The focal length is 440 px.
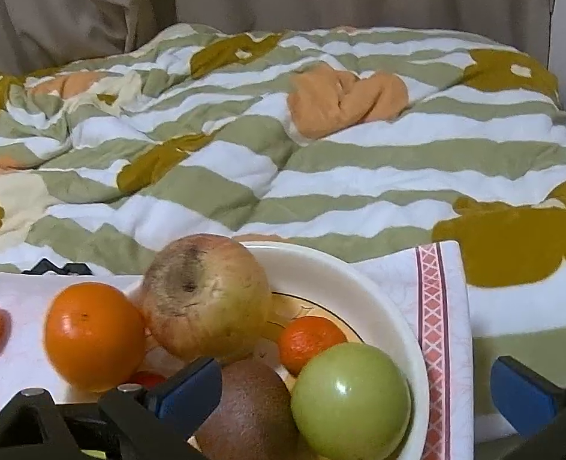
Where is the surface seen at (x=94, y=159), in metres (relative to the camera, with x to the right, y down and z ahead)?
(-0.367, -0.137, 0.808)

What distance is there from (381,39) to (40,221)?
0.858m

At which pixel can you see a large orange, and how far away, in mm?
(95, 337), 205 mm

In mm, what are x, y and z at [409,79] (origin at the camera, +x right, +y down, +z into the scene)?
(228, -285, 786)

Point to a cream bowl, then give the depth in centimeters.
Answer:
(367,307), 23.7 centimeters

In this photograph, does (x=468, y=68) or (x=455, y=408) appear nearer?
(x=455, y=408)

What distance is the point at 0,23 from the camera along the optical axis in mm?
1229

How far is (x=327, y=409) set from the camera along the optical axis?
17.7 cm

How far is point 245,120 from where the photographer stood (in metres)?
0.726

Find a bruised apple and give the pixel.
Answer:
(209,295)

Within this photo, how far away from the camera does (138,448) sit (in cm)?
7.0

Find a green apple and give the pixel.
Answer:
[353, 403]

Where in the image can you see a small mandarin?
(314, 343)

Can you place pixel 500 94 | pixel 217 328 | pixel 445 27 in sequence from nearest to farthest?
pixel 217 328, pixel 500 94, pixel 445 27

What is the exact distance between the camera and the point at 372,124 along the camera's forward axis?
2.454ft

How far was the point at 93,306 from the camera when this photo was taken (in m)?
0.213

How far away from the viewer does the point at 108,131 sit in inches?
33.60

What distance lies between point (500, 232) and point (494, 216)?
0.036 meters

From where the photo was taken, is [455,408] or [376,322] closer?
[455,408]

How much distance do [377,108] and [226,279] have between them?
2.028 feet

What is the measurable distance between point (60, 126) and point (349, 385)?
97.3cm

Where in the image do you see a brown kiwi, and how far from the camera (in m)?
[245, 427], 0.184 m

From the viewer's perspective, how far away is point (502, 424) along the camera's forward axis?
34.2cm
